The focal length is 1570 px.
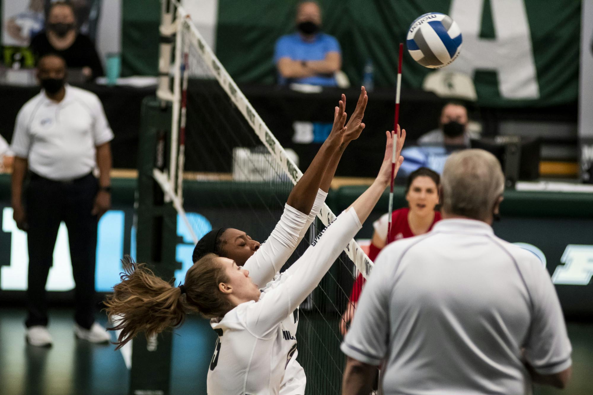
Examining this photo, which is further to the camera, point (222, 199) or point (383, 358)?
point (222, 199)

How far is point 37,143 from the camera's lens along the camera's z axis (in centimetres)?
1355

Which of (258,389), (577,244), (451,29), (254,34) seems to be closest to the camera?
(258,389)

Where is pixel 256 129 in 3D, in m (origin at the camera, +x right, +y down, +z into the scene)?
(-0.21, -0.35, 8.20)

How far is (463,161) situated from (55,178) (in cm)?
957

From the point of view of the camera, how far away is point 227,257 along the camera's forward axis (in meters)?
6.50

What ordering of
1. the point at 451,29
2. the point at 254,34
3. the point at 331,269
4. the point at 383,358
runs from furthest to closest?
the point at 254,34, the point at 331,269, the point at 451,29, the point at 383,358

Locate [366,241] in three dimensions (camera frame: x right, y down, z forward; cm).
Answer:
(65, 41, 1474)

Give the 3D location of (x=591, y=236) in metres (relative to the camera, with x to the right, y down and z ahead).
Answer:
(2.87, 0.38, 15.29)

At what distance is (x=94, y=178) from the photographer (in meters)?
13.8

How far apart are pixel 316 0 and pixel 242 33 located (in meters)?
1.30

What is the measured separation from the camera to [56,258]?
14.9 m

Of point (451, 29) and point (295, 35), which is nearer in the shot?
point (451, 29)

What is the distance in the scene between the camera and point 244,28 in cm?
2506

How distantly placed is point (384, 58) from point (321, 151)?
64.2 ft

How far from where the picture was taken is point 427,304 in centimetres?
414

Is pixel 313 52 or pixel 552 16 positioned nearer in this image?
pixel 313 52

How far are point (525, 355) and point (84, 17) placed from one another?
20.3 m

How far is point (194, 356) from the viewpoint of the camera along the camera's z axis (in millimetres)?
12984

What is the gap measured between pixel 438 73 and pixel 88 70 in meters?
7.06

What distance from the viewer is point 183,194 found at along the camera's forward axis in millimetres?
12367

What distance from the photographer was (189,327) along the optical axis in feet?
48.0

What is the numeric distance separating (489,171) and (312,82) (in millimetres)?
16512
